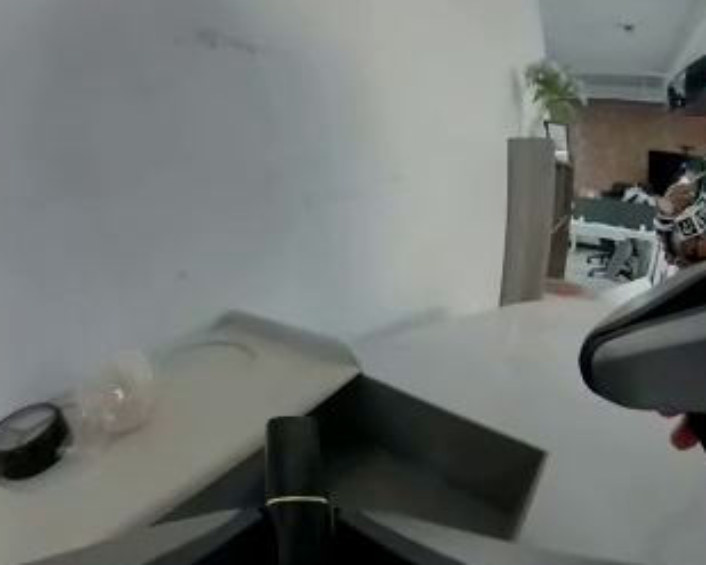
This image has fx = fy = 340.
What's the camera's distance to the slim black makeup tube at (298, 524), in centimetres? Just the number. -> 8.8
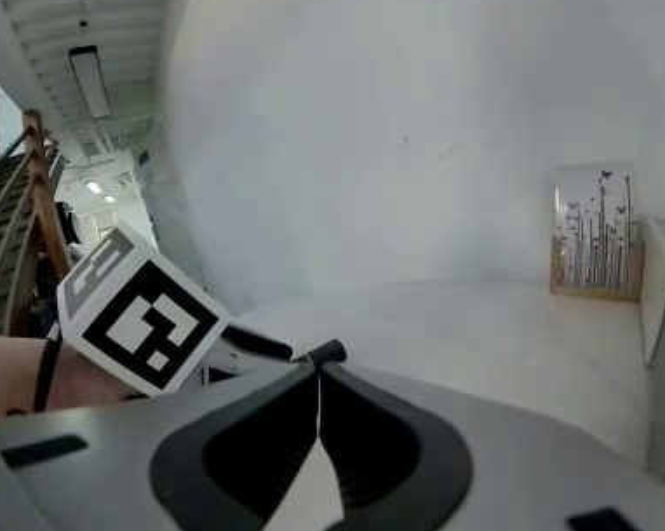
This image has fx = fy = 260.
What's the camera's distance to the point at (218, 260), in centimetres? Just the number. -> 172.5
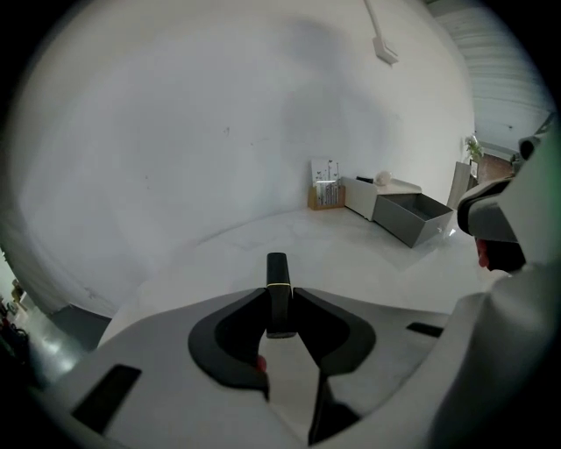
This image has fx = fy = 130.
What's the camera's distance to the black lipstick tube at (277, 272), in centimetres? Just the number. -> 11.3
